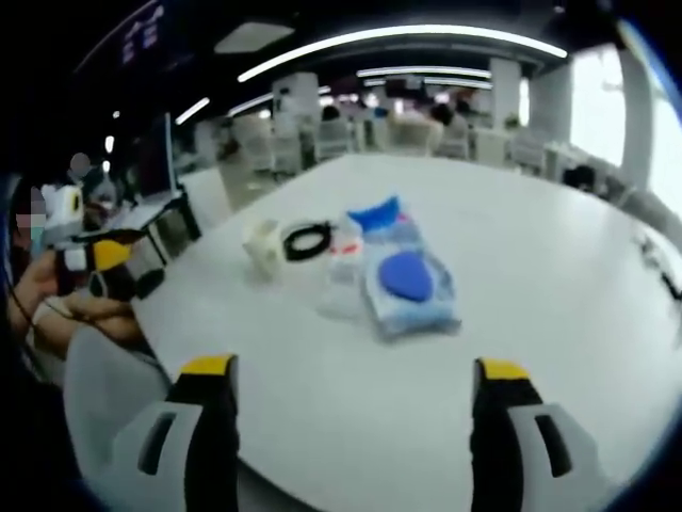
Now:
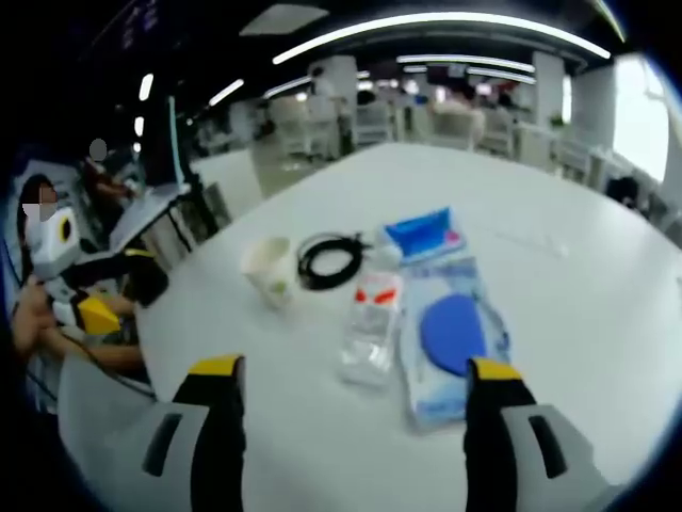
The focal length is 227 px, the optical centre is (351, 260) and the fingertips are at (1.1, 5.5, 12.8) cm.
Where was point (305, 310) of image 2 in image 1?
[288, 276]
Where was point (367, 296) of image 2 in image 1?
[336, 261]
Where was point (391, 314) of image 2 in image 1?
[356, 272]
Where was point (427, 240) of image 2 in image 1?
[382, 221]
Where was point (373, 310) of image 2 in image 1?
[342, 271]
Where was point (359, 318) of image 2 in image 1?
[331, 277]
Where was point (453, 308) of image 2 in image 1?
[403, 261]
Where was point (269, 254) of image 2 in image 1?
[263, 229]
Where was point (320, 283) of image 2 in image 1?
[299, 256]
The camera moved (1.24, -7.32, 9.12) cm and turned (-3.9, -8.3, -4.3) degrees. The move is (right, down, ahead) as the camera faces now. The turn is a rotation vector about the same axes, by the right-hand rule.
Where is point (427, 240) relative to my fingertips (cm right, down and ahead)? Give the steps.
Same point in image 1: (382, 221)
Lens distortion: small
Without the rotation = (382, 221) rotated by (3.9, 8.3, 4.3) degrees = (421, 207)
Shift in y = 207 - 240 = -33 px
Pixels from centre = 207 - 260 = -53 px
Depth = (focal length * move down - pixels from centre * move ahead) / shift = (227 * (-7.32) - (-53) * 9.12) / (-33) = (-1661.64 - (-483.36)) / (-33) = -1178.28 / (-33) = 35.7 cm
Right of the camera ≈ 12.6 cm
Down from the camera ≈ -3.3 cm
From the fingertips = (right, down, depth) - fingertips = (12.6, -3.3, 35.7) - (1.1, 5.5, 12.8) = (11.5, -8.8, 22.9) cm
Between the fingers? no
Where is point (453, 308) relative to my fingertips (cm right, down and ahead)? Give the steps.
Same point in image 1: (403, 261)
Lens distortion: too large to triangulate
Depth by eye ≈ 24.9 cm
Right of the camera ≈ 12.2 cm
Down from the camera ≈ 5.8 cm
From the fingertips = (right, down, depth) - fingertips = (12.2, 5.8, 24.9) - (1.1, 5.5, 12.8) = (11.1, 0.3, 12.1) cm
Between the fingers? no
